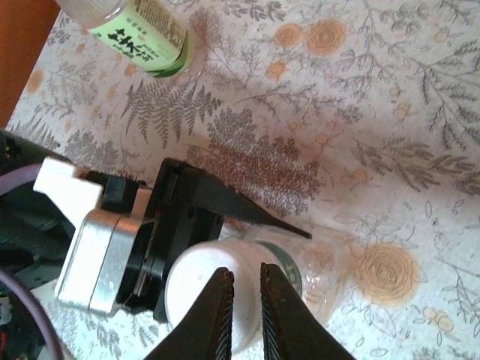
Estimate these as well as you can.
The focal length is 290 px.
Q1. To move the bottle seen at column 139, row 28 farther from the middle of the picture, which way would it have to go, right or left?
A1. Left

Q2. From the camera's view, if the gripper moved a little rightward, would the space between it and the bottle seen at column 139, row 28 get larger or smaller?
A2. Larger

Q3. With fake shallow focus locked on the nearest part of the scene, which of the white cap seen at column 190, row 273 or the bottle seen at column 139, row 28 would look softer?
A3. The bottle

Q4. In a camera coordinate system whose z axis points into the scene, would the bottle seen at column 139, row 28 sit at a higher z than the white cap seen at column 190, row 273?
A4. Yes

